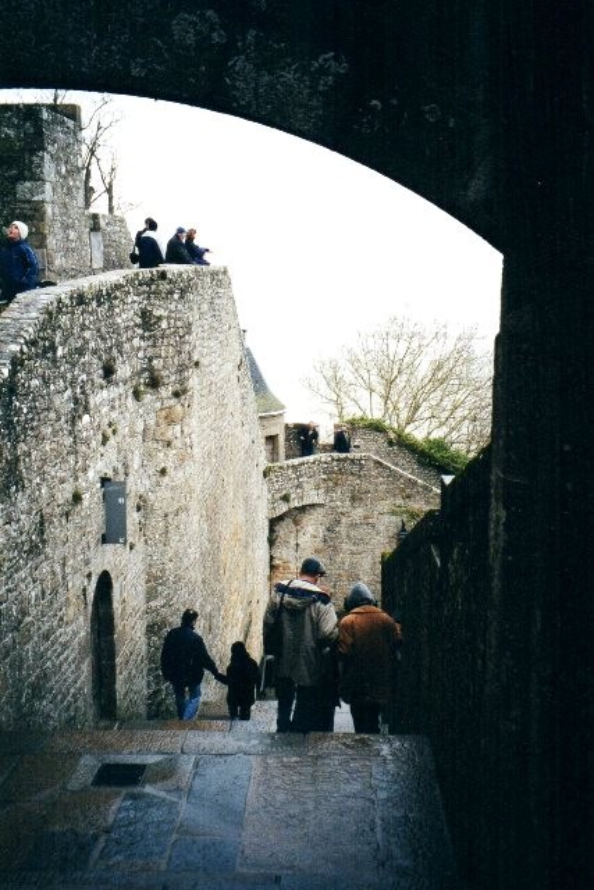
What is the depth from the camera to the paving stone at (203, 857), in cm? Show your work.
Edges: (170, 854), (238, 857)
Real size across the line of sight ≈ 30.2 cm
Size in pixels = √((238 - 170)² + (857 - 854)²) = 68 px
Focal length ≈ 1010 px
Depth = focal length · real size / size in pixels = 1010 · 30.2 / 68 = 448.6 cm
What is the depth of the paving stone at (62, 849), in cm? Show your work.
Edges: (29, 851), (92, 853)
Real size across the line of sight ≈ 28.3 cm
Size in pixels = √((92 - 29)² + (853 - 851)²) = 63 px
Depth = focal length · real size / size in pixels = 1010 · 28.3 / 63 = 453.7 cm
